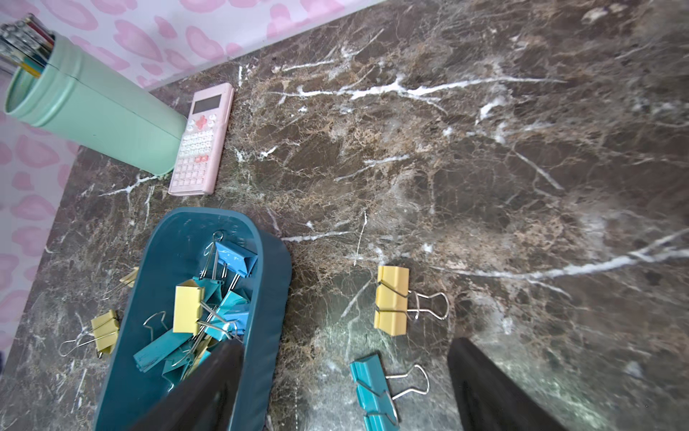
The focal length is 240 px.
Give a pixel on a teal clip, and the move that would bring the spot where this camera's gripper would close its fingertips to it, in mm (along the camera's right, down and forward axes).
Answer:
[372, 388], offset (23, 74, 92)

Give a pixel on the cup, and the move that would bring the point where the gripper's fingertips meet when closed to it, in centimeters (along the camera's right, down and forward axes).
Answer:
[97,108], offset (-29.7, -17.2, 19.8)

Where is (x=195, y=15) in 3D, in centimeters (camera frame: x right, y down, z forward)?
(-23.3, -29.7, 38.3)

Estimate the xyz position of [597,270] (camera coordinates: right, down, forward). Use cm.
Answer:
(18.0, 3.5, 16.9)

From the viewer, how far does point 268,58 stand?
1.199 ft

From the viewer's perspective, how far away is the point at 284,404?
0.764 feet

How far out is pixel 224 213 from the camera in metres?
0.229

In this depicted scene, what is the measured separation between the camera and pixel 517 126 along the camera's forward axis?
21.0 centimetres

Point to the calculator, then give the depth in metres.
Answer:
(201, 142), 0.352 metres

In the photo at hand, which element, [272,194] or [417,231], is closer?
[417,231]

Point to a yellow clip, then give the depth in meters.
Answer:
(392, 299), 0.198 meters

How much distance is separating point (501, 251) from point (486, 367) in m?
0.145

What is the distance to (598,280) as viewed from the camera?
168 mm

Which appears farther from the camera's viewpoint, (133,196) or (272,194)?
(133,196)

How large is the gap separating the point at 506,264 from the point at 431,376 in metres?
0.102

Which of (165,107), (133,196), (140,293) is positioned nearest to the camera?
(140,293)

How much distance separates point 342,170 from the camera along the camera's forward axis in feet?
0.882

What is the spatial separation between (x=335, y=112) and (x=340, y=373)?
260 millimetres

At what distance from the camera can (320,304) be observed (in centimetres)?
24.2

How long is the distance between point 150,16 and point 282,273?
463 mm

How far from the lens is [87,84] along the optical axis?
0.918ft
